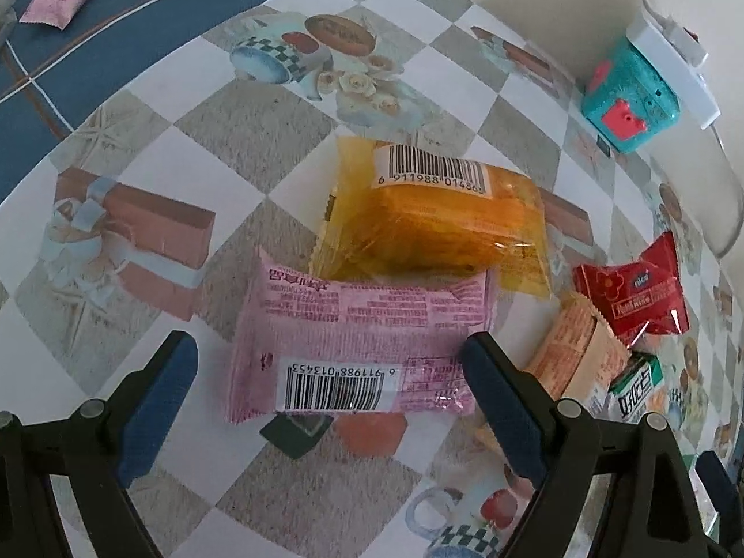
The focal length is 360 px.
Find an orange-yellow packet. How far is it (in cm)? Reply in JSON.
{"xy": [410, 210], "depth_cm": 12.9}
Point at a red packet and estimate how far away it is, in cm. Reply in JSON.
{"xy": [624, 293], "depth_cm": 14.9}
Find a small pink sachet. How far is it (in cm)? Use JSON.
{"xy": [314, 345], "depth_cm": 11.0}
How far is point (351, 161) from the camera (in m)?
0.146
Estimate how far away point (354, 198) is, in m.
0.139
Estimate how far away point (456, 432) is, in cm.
13.6
